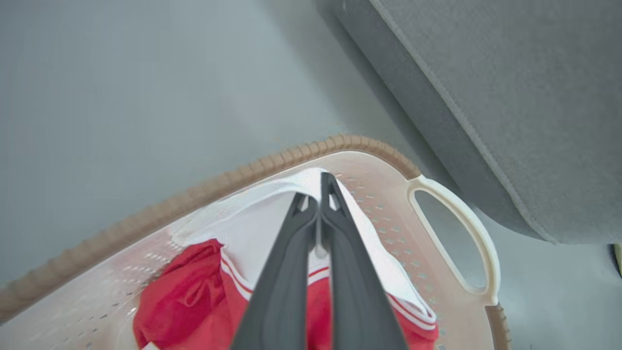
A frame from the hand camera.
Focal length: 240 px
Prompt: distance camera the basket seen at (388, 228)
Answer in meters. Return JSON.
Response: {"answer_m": 0.210}

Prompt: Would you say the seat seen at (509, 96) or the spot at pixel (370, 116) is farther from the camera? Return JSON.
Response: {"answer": "spot at pixel (370, 116)"}

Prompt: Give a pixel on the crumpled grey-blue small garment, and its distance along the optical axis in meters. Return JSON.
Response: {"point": null, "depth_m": null}

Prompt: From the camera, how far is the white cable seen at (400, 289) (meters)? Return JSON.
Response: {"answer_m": null}

